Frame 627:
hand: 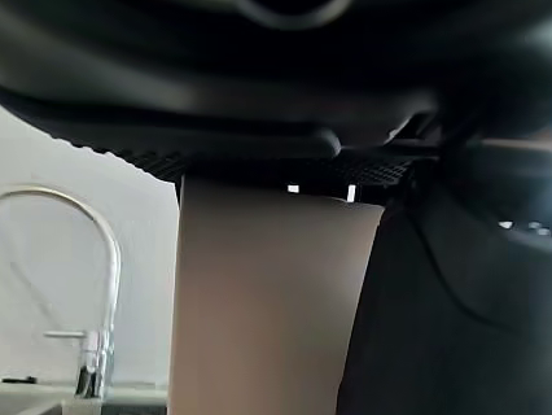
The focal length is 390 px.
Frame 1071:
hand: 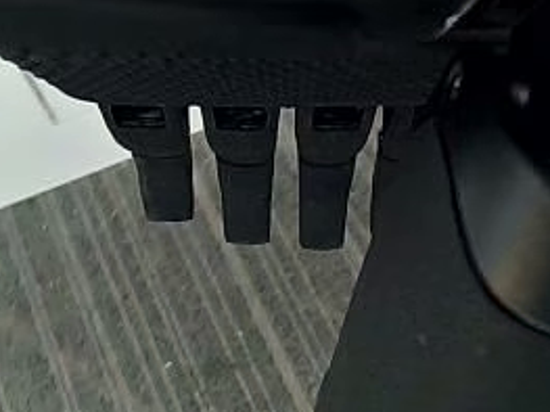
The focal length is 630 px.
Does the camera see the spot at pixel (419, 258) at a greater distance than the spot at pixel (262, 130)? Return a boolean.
false
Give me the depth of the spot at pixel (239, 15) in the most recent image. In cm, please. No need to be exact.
6 centimeters.
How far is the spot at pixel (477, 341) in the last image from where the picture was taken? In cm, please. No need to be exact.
Roughly 7 centimeters from the viewpoint.
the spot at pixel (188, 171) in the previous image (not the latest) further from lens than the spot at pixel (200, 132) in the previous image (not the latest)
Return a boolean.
true
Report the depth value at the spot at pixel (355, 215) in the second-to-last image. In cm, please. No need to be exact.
That's 10 centimeters.
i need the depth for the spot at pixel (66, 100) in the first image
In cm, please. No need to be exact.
6 centimeters.
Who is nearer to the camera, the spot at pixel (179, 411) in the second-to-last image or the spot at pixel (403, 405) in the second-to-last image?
That would be the spot at pixel (403, 405) in the second-to-last image.
